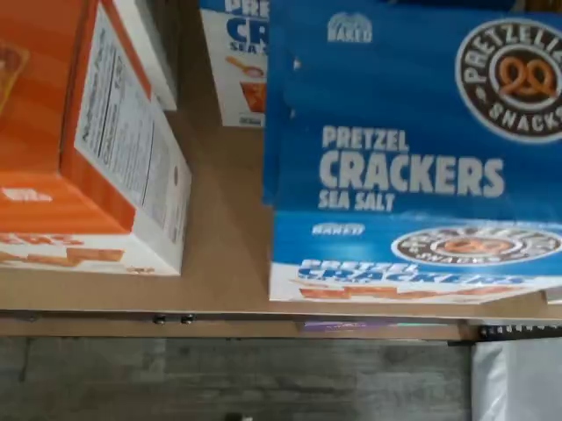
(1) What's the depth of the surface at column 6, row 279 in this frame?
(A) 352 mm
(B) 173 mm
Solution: A
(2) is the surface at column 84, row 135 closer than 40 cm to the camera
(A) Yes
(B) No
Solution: A
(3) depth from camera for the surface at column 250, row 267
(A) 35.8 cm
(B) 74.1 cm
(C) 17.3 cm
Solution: A
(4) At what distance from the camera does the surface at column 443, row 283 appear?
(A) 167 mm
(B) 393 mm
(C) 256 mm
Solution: C
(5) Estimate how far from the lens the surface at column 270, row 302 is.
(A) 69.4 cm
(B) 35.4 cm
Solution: B
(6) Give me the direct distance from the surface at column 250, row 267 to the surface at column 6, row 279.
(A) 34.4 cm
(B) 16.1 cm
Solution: B
